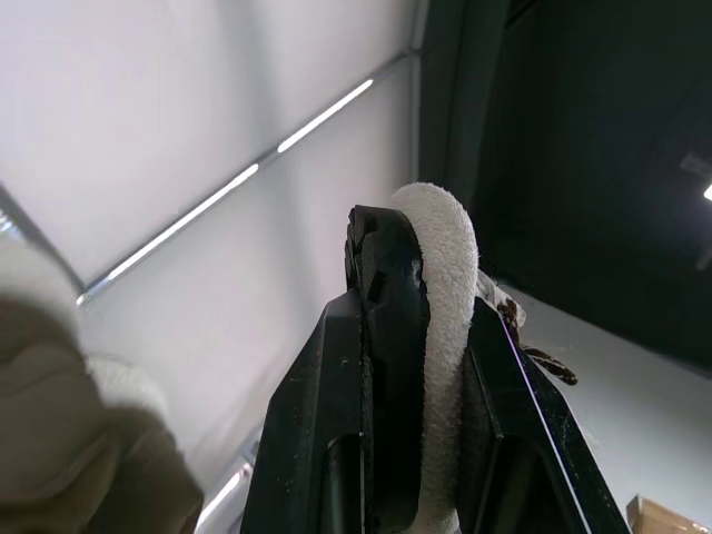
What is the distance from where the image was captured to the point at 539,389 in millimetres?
63

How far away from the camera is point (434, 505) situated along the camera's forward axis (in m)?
0.069

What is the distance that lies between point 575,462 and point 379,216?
0.051 m

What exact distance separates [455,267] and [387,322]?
1.5 cm

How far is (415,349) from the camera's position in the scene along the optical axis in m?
0.070

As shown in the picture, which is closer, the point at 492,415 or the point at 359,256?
the point at 492,415

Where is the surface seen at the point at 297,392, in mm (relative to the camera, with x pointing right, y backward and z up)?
(-10, -63, -18)

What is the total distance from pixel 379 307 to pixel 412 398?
0.015 m

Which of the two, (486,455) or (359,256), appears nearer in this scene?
(486,455)

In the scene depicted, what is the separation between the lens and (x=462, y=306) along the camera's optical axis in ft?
0.232

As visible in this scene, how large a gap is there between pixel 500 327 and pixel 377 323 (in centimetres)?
2.0

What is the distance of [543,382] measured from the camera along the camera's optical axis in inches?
2.51

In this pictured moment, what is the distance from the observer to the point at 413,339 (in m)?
0.070

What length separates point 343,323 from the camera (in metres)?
0.073

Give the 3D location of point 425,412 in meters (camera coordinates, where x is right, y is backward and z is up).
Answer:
(0.010, -0.069, -0.023)

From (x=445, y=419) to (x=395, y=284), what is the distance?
2.3 centimetres

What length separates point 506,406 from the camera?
0.060m

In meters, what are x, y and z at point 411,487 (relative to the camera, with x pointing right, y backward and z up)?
(0.007, -0.069, -0.034)

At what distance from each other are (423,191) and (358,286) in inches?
0.93

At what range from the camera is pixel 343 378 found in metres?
0.062
